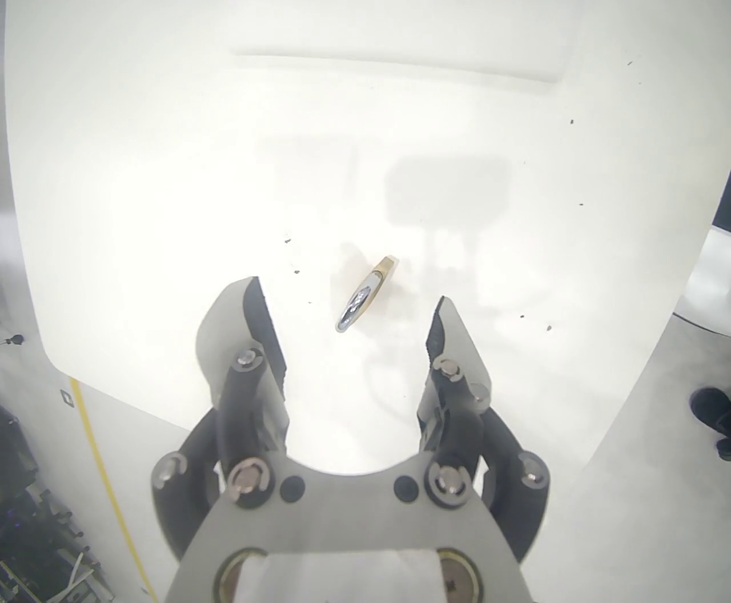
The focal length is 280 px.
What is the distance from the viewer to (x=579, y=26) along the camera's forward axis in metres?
0.121

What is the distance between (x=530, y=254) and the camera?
161 millimetres

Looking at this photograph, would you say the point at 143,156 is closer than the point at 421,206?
No

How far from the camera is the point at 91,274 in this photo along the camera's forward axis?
0.846 feet

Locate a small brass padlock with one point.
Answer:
(366, 293)

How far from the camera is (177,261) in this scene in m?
0.225

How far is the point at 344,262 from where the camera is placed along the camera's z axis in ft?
0.622

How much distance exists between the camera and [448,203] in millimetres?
163

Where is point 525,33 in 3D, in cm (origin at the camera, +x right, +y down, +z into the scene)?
(8.9, -13.9, 12.8)

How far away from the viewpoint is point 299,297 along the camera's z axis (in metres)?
0.206

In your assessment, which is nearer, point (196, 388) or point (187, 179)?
point (187, 179)

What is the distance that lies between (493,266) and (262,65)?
0.193 m

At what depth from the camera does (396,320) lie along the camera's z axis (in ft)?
0.633

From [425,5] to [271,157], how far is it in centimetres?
12.2

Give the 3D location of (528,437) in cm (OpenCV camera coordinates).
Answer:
(13.0, 10.2, 19.7)

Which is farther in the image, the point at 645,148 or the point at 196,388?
the point at 196,388

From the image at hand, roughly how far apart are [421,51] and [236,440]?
0.652ft

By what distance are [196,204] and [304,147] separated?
0.321 feet
